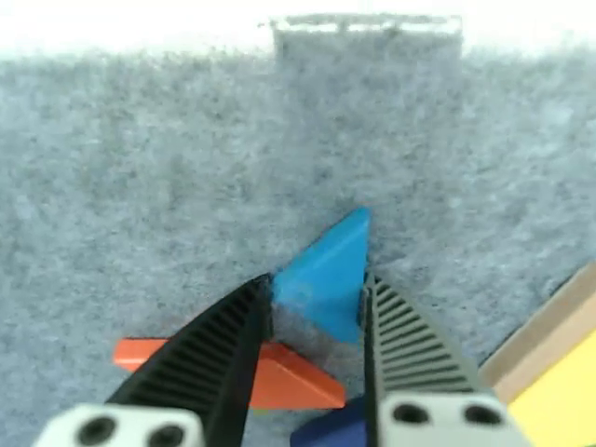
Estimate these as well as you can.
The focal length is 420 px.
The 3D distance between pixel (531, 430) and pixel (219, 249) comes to 12.9 centimetres.
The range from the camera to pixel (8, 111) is 9.6 centimetres.
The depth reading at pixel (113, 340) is 14.0 centimetres.
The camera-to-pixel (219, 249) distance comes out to 11.8 centimetres.
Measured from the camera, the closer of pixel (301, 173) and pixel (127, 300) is pixel (301, 173).
